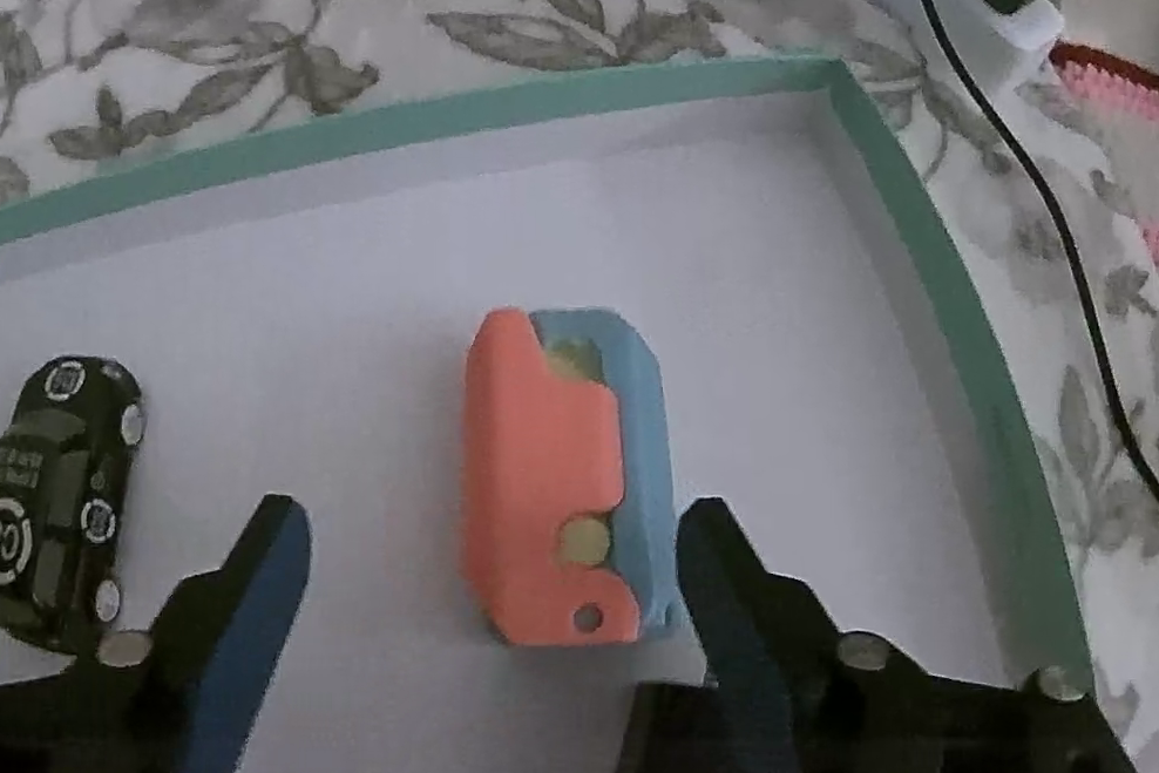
Input: After a 90-degree clockwise rotation of the image, is the black toy car positioned below or above the orange-and-blue plastic block at (560, 476)?
Output: Above.
Input: If someone behind the camera can't find the orange-and-blue plastic block at (560, 476), should I say check to the right or left of the black toy car?
Output: Right.
